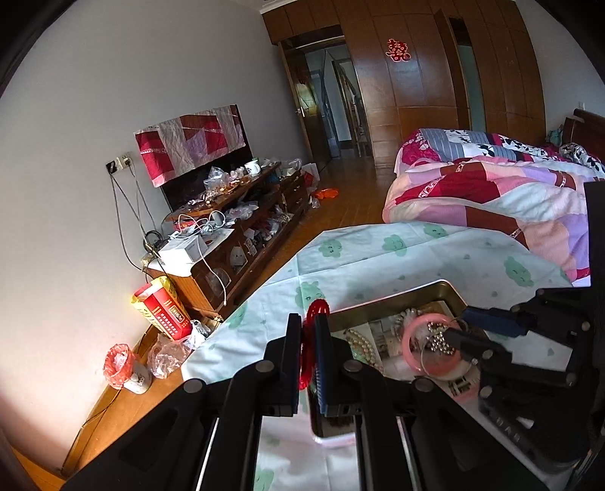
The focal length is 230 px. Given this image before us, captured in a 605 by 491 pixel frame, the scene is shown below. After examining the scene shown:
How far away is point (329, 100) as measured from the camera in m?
4.013

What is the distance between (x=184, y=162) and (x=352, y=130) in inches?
154.21

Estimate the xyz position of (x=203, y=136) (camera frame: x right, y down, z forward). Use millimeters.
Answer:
(-676, -832, 1295)

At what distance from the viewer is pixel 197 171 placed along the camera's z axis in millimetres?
1320

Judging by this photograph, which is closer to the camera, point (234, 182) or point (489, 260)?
point (489, 260)

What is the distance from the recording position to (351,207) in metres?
2.054

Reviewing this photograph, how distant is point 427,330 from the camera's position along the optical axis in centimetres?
25.9

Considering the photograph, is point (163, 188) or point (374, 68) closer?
point (163, 188)

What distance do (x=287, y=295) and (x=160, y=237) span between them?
4.073 feet

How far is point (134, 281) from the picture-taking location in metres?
1.096

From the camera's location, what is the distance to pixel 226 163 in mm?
1531

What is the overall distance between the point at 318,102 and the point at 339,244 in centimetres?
387.0

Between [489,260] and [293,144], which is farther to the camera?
[293,144]

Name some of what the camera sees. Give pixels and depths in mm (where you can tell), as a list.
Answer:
- red box (163, 314): 1056 mm
- red cord (316, 310)

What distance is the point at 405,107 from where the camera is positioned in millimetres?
2186

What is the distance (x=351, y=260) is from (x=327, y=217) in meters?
1.606

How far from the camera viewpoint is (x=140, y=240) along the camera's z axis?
111.6cm

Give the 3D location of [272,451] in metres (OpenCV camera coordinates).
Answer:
(-0.033, 0.194, 0.175)
